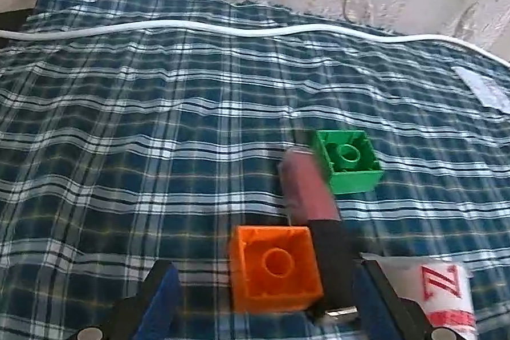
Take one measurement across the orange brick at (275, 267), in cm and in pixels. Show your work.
Real size ~ 3.6 cm
Edge pixels: (274, 226), (277, 313)
Size in the image = sqrt((277 - 274)**2 + (313 - 226)**2) = 87 px
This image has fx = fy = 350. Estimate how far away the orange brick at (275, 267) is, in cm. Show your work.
Distance = focal length * real size / size in the image = 350 * 3.6 / 87 = 14.5 cm
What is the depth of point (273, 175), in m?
0.193
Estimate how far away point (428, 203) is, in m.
0.202
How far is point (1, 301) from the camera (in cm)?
11.5
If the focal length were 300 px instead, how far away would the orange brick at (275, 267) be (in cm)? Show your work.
Distance = focal length * real size / size in the image = 300 * 3.6 / 87 = 12.4 cm
